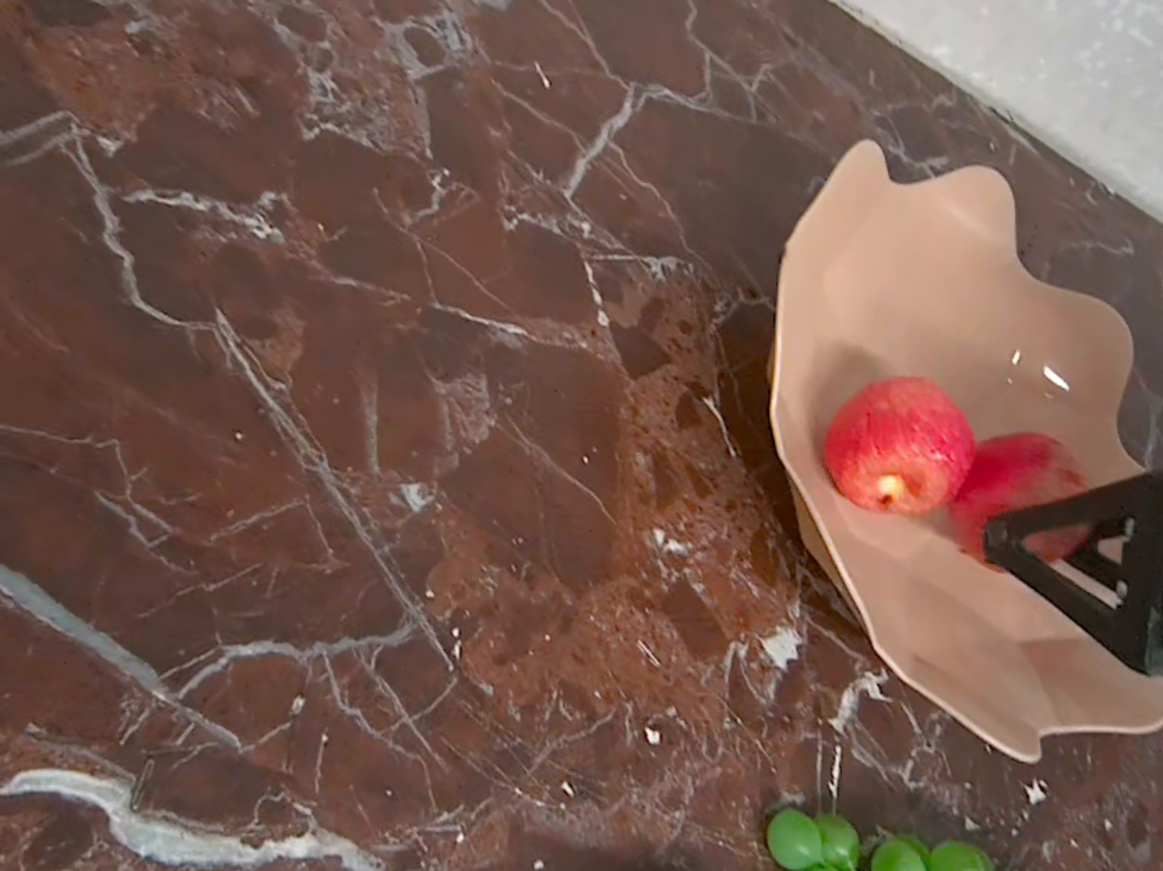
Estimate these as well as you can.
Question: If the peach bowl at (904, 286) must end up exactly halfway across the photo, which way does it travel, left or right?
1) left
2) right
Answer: 1

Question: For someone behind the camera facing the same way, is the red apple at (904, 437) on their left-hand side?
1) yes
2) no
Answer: 2

